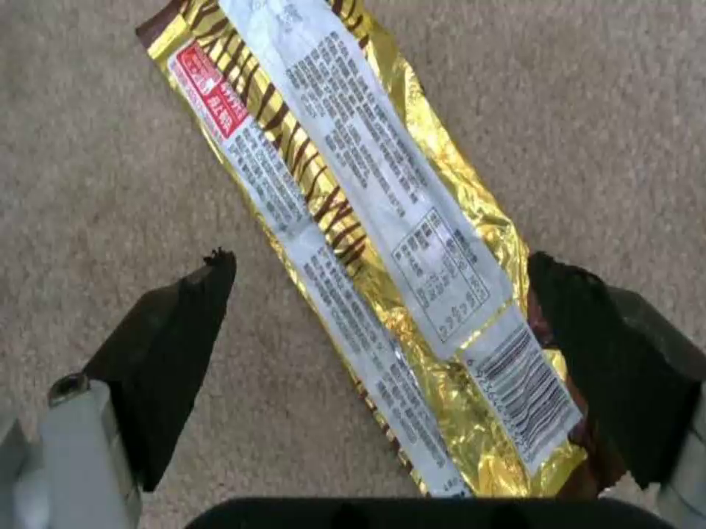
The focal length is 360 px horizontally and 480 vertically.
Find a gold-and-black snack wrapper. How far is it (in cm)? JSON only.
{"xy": [382, 242], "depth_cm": 13.3}
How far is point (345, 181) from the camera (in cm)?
13.2
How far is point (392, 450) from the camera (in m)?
0.136
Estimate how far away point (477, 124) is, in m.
0.139
